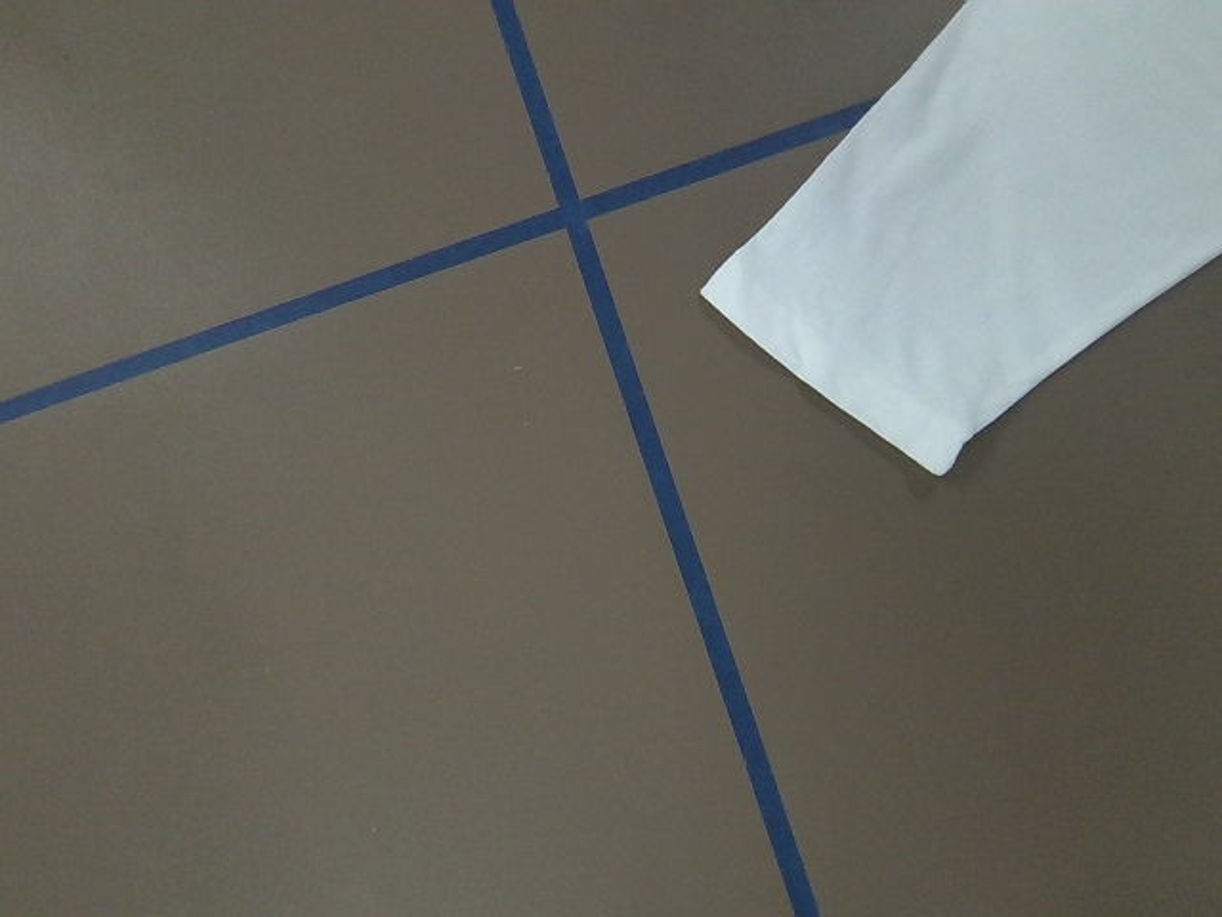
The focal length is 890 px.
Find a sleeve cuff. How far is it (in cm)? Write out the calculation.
Pixel: (913, 421)
Edges: (712, 278), (955, 456)
Apparent size = √((955 - 712)² + (456 - 278)²) = 301 px
True size ≈ 13.1 cm
Distance = focal length · true size / apparent size = 890 · 13.1 / 301 = 38.7 cm
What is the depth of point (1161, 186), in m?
0.39
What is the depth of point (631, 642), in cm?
38.5
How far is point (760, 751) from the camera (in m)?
0.38
